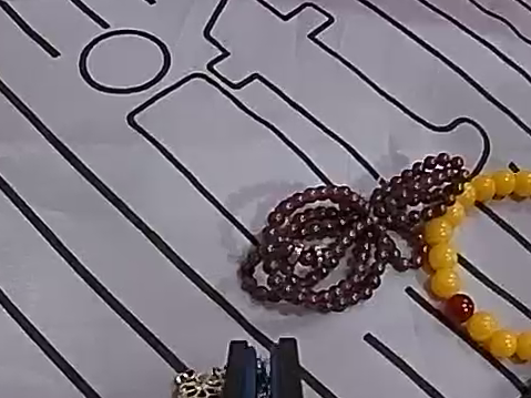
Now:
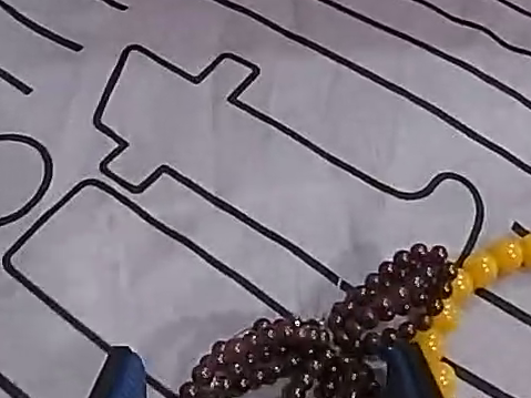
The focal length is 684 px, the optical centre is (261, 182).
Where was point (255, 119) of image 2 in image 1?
[328, 54]
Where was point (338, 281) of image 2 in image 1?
[378, 176]
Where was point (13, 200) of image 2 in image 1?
[138, 77]
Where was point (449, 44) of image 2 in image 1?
[480, 29]
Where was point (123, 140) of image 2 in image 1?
[226, 50]
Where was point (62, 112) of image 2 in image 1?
[179, 22]
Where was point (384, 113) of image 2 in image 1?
[423, 68]
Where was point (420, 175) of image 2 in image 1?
[446, 116]
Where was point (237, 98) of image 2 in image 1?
[315, 36]
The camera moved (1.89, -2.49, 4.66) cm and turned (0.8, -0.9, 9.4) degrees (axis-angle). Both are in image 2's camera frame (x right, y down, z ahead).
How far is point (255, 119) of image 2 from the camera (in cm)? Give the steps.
Match in image 1: (328, 54)
Lens distortion: small
Corrected for the turn = (328, 54) rotated by (-0.8, 0.9, -9.4) degrees = (318, 54)
Shift in y = 54 − 119 = -65 px
Pixels from centre = 54 − 182 = -128 px
Depth = (focal length × move down − pixels from centre × move ahead) / shift = (684 × (-2.49) − (-128) × 4.66) / (-65) = (-1703.16 − (-596.48)) / (-65) = -1106.68 / (-65) = 17.0 cm
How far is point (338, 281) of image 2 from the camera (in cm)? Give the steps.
Match in image 1: (378, 176)
Lens distortion: small
Corrected for the turn = (378, 176) rotated by (-0.8, 0.9, -9.4) degrees = (387, 166)
Shift in y = 166 − 281 = -115 px
Pixels from centre = 166 − 182 = -16 px
Depth = (focal length × move down − pixels from centre × move ahead) / shift = (684 × (-2.49) − (-16) × 4.66) / (-115) = (-1703.16 − (-74.56)) / (-115) = -1628.6 / (-115) = 14.2 cm
